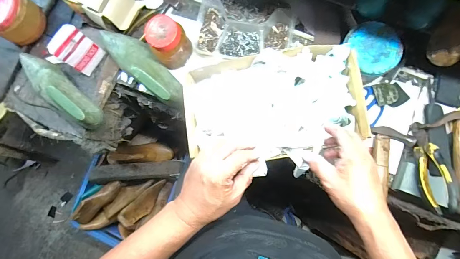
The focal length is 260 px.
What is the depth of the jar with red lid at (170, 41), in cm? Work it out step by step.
Edges: (152, 16), (184, 65)
Physical size ≈ 12.7 cm
Apparent size = √((184 - 152)² + (65 - 16)²) = 59 px
Distance from the camera = focal length × physical size / apparent size = 260 × 12.7 / 59 = 56.0 cm
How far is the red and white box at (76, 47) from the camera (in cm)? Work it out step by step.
Edges: (52, 37), (97, 66)
Physical size ≈ 12.1 cm
Apparent size = √((97 - 52)² + (66 - 37)²) = 54 px
Distance from the camera = focal length × physical size / apparent size = 260 × 12.1 / 54 = 58.3 cm
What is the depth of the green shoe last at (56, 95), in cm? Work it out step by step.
Edges: (20, 52), (95, 127)
Physical size ≈ 24.5 cm
Apparent size = √((95 - 20)² + (127 - 52)²) = 106 px
Distance from the camera = focal length × physical size / apparent size = 260 × 24.5 / 106 = 60.1 cm
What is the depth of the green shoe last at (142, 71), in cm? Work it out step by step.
Edges: (100, 31), (182, 96)
Physical size ≈ 23.0 cm
Apparent size = √((182 - 100)² + (96 - 31)²) = 105 px
Distance from the camera = focal length × physical size / apparent size = 260 × 23.0 / 105 = 57.0 cm
